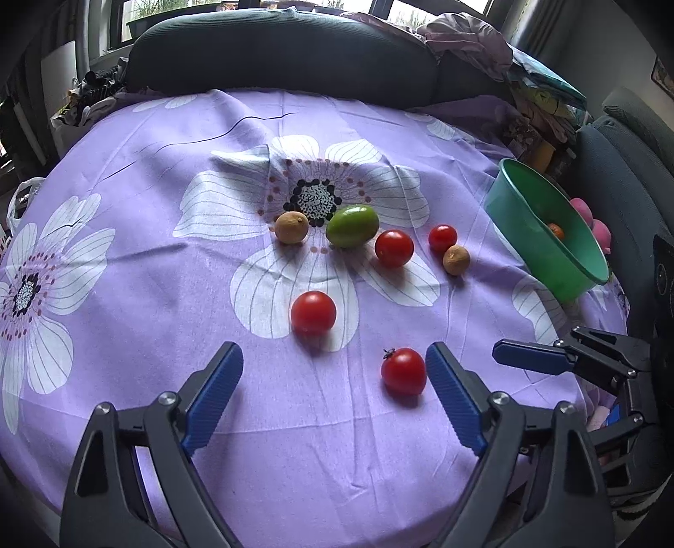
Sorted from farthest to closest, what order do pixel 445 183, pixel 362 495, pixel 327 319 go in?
pixel 445 183
pixel 327 319
pixel 362 495

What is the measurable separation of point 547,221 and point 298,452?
0.455 m

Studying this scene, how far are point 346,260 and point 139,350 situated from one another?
16.1 cm

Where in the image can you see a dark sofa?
(277,55)

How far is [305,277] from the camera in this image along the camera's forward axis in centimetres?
18.5

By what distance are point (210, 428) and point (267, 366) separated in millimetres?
57

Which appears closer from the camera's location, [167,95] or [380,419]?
[380,419]

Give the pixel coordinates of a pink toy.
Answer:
[590, 219]

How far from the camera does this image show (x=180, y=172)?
19.1 cm

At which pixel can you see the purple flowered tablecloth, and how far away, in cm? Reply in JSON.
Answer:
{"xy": [126, 295], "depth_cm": 12.7}

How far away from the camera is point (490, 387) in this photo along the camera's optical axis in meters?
0.151

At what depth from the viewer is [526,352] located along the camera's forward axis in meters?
0.126

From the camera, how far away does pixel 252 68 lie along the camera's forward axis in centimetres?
39.0

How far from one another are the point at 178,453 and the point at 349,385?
106mm

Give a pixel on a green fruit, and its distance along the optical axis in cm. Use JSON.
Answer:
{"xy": [351, 225], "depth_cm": 19.5}

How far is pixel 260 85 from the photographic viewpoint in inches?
16.55

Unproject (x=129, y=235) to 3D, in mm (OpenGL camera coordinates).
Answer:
(-169, 33, -158)

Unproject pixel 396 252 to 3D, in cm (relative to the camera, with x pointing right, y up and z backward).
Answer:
(4.5, 1.8, -19.7)

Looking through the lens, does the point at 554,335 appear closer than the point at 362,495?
No

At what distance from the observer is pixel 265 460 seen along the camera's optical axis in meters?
0.092

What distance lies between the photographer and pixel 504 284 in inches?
8.01

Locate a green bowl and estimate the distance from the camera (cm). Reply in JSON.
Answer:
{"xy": [547, 235], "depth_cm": 17.7}
